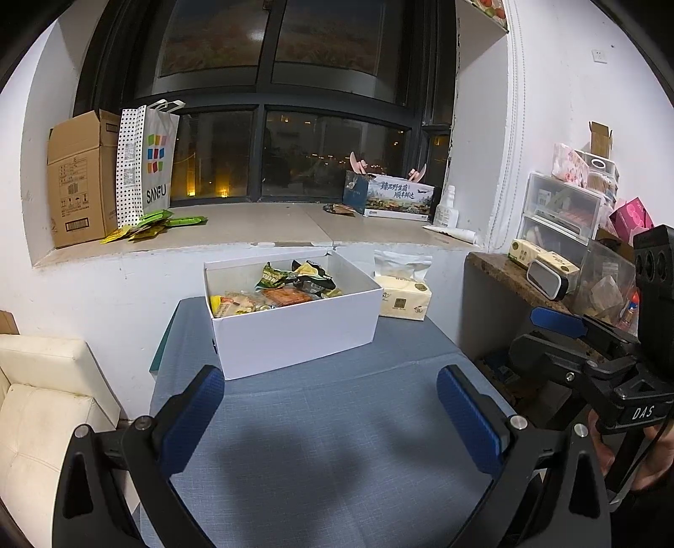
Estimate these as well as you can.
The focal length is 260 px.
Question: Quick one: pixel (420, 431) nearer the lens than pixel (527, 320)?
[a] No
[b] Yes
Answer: [b] Yes

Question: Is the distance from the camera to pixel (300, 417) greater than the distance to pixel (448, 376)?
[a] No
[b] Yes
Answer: [b] Yes

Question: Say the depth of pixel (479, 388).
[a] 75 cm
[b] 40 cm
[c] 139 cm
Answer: [b] 40 cm

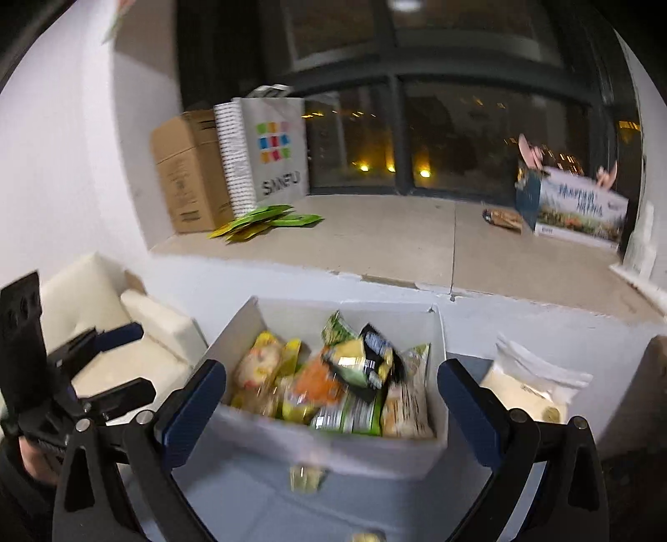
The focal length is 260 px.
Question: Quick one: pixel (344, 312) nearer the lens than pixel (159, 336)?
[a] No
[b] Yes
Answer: [b] Yes

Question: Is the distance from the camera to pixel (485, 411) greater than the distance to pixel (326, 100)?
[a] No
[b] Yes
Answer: [a] No

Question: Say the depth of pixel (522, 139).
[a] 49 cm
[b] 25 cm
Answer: [a] 49 cm

